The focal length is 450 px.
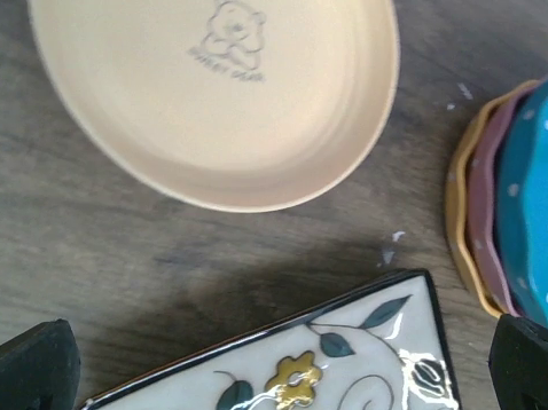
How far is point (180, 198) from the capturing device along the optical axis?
0.212 meters

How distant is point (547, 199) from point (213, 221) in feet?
0.711

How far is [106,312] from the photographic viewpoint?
0.776 ft

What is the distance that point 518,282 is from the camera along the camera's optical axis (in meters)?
0.265

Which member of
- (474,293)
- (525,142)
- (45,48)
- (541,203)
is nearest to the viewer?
(45,48)

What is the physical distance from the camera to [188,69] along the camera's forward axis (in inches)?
9.39

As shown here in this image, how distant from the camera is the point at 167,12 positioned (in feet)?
0.768

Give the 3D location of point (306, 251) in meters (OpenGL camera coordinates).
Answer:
(0.020, -0.029, -0.282)

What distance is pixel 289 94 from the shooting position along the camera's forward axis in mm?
263

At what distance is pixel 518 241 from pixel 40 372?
253 mm

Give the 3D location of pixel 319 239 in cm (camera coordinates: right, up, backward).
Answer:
(2.9, -2.2, -28.5)

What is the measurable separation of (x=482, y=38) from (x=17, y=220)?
343 mm

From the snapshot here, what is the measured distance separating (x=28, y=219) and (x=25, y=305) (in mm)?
42

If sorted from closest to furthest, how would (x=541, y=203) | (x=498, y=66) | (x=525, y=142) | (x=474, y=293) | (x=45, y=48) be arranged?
(x=45, y=48) → (x=525, y=142) → (x=541, y=203) → (x=474, y=293) → (x=498, y=66)

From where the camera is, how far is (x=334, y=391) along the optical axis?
26.0 cm

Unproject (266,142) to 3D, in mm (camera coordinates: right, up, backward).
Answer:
(-4, 36, -256)

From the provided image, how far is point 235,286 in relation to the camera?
264 mm

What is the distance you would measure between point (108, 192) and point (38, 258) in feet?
0.150

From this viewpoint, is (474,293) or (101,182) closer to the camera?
(101,182)

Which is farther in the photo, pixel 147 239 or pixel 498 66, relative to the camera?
pixel 498 66

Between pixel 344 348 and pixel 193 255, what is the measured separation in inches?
4.01

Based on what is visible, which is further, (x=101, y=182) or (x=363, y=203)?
(x=363, y=203)

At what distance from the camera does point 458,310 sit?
13.00 inches
